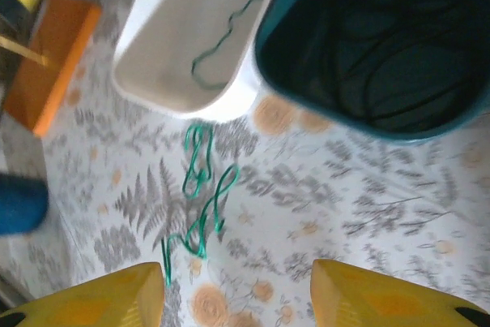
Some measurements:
<question>Tell me the horizontal and vertical moves to align the end effector with the white oblong plastic tray at <215, 101>. Roughly is fine.</question>
<answer>Left by 15 millimetres, up by 2 millimetres</answer>
<question>Tell me the along-axis distance from the gripper's tips to the white oblong plastic tray at <215, 101>. Roughly is fine.</question>
<answer>185 millimetres</answer>
